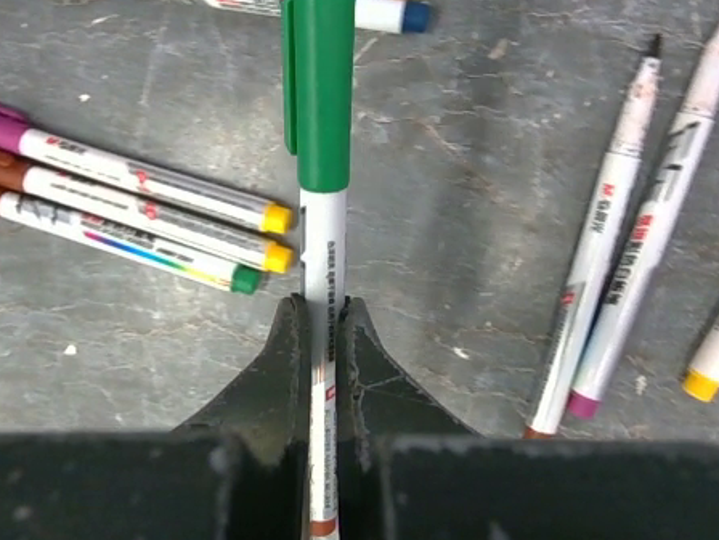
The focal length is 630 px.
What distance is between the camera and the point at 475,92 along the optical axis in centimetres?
20.0

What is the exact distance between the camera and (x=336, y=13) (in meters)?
0.114

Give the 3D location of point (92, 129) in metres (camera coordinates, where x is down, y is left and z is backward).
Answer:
(-0.051, 0.097, -0.220)

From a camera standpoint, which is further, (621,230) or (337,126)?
(621,230)

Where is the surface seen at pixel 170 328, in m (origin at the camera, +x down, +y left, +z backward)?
(0.022, 0.071, -0.232)

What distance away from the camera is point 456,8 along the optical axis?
19.5 cm

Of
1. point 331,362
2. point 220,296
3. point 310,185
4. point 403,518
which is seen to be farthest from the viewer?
point 220,296

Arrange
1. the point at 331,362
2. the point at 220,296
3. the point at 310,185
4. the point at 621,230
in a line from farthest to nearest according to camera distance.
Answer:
the point at 220,296, the point at 621,230, the point at 310,185, the point at 331,362

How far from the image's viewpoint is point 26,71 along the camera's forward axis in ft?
0.719

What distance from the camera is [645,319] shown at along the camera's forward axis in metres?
0.207

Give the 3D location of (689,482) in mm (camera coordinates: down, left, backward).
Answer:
(11, -18, -34)

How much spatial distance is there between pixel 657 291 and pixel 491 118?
7.7 cm

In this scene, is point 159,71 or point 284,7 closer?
point 284,7

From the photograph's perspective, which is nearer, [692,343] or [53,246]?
[692,343]

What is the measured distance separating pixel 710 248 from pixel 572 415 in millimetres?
70

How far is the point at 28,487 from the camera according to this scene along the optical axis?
0.106 feet

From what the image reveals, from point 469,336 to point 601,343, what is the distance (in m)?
0.042

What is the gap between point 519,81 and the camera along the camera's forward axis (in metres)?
0.197

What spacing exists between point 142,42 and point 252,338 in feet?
0.364

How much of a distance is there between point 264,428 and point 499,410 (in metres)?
0.159

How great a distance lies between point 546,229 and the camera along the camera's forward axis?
0.206 metres

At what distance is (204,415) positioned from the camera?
8.3 centimetres

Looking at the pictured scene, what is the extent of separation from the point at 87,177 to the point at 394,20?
0.120m
